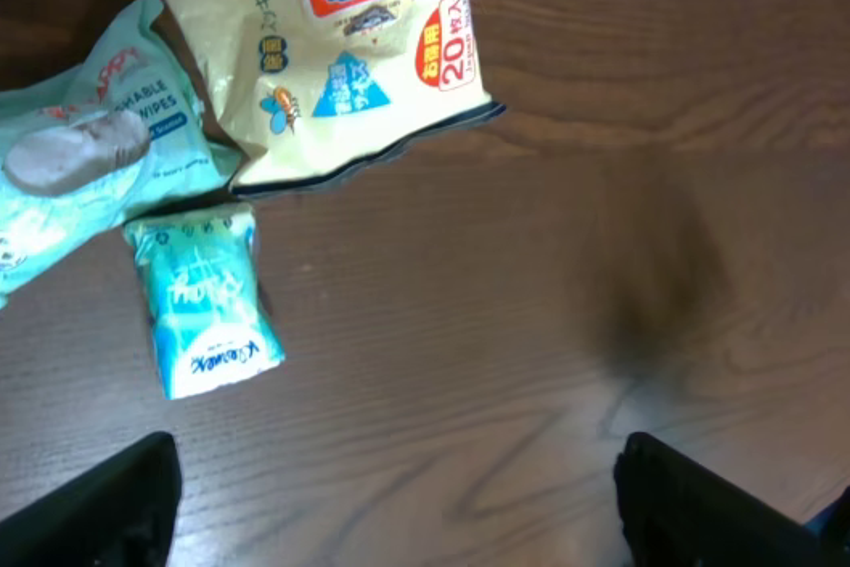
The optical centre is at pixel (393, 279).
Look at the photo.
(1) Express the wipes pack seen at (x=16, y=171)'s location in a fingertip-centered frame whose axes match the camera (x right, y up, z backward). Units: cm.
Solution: (-12.1, 6.9, -7.2)
